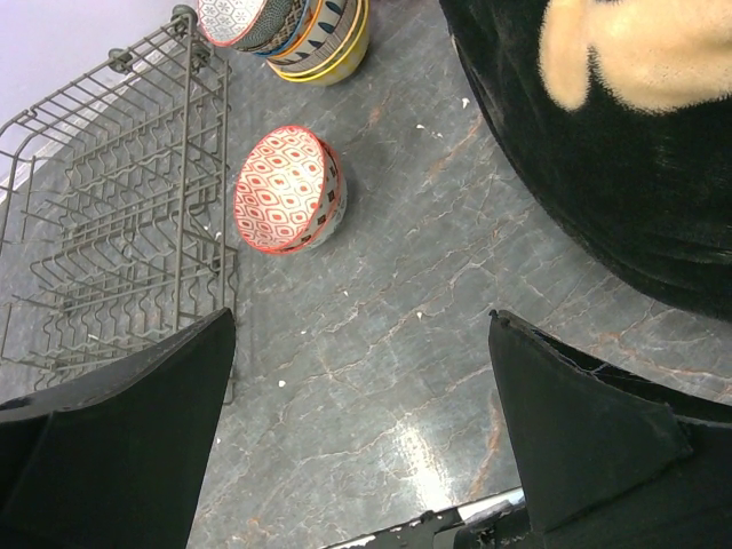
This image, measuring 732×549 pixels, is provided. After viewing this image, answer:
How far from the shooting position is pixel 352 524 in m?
0.38

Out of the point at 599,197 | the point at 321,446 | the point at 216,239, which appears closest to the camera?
the point at 599,197

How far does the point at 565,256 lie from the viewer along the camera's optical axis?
34.7cm

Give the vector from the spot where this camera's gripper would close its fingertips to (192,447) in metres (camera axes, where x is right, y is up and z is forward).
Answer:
(-0.042, -0.027, -0.037)

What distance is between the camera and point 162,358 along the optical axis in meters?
0.10

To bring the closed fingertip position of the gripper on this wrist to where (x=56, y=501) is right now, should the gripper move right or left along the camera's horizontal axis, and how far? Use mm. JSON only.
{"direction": "left", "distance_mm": 44}

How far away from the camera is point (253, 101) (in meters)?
0.56

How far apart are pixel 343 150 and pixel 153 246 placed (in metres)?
0.29

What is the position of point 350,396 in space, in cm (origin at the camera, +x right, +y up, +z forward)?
(-1.4, -10.9, 40.5)

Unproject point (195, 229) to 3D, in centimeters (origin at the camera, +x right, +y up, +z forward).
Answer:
(-21.0, 5.7, 54.9)

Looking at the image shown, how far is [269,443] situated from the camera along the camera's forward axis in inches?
17.08

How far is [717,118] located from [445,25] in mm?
375

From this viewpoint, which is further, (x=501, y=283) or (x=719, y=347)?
(x=501, y=283)

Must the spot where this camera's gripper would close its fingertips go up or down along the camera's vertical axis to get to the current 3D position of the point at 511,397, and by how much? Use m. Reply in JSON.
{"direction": "down", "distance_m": 0.018}

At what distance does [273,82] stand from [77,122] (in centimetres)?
40.5

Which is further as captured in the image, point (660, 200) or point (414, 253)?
point (414, 253)

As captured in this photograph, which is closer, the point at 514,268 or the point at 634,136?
the point at 634,136

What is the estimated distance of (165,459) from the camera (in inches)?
3.84

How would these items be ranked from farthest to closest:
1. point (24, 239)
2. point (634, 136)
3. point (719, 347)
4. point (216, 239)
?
point (24, 239), point (216, 239), point (719, 347), point (634, 136)

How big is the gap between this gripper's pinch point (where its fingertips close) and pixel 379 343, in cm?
25.8

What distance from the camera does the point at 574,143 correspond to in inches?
7.41

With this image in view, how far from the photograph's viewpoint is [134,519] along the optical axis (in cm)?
8.6

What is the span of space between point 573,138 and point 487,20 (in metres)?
0.08

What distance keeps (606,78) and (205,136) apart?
1.753ft

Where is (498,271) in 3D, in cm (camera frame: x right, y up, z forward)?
(10.9, 0.3, 36.9)

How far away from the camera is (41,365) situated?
644mm

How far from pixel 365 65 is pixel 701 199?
0.40 meters
